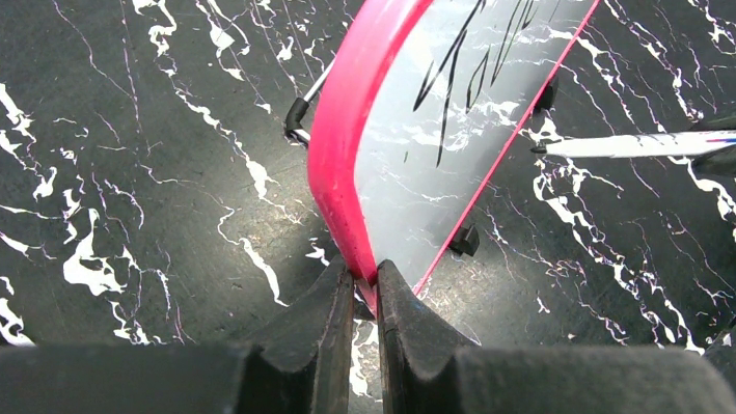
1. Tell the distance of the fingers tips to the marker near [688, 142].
roughly 6.2 in
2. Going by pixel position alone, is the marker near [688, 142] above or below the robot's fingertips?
above
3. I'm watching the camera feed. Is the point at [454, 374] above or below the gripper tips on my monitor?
below
